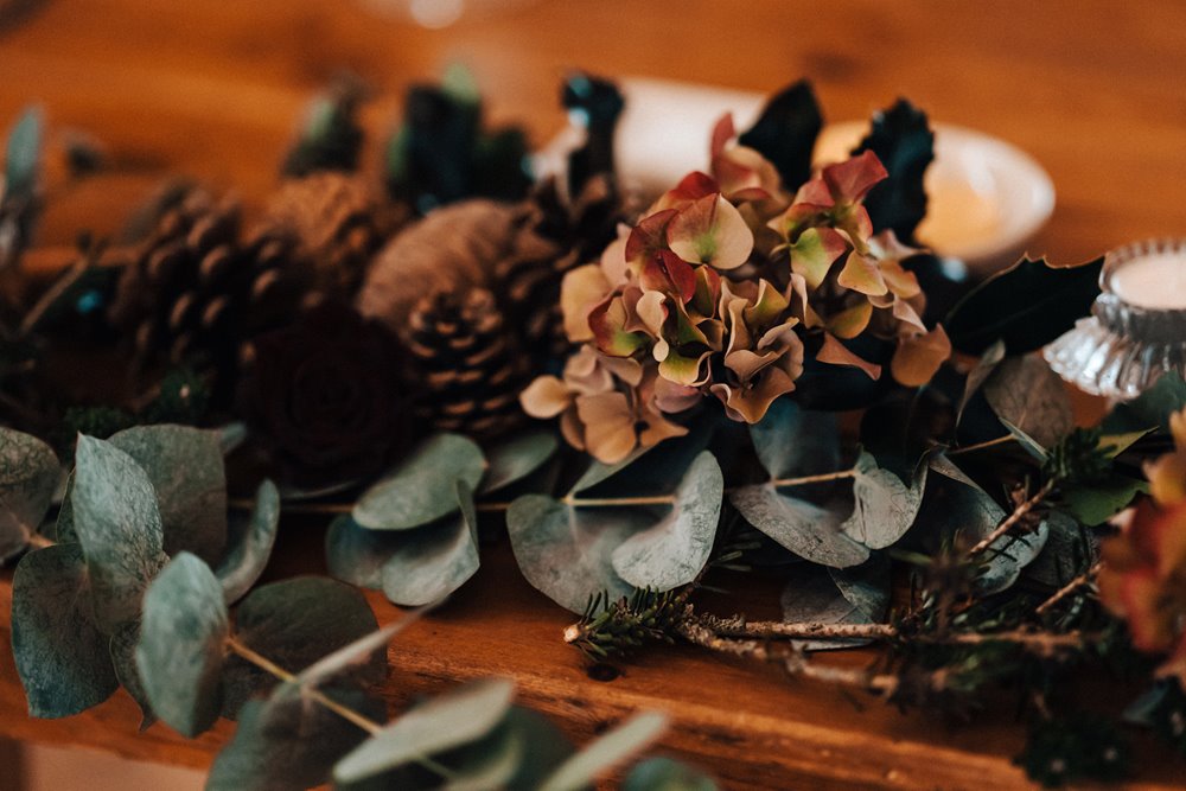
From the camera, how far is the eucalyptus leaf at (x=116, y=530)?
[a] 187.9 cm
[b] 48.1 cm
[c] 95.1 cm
b
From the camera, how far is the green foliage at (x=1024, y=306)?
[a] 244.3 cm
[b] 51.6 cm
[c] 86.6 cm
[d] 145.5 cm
b
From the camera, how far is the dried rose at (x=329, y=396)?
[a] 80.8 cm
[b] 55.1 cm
b
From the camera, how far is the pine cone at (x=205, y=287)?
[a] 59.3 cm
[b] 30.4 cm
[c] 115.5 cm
a
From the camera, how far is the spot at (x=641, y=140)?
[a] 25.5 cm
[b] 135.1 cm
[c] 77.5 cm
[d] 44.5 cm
c
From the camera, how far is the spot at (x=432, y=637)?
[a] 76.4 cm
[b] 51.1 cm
b
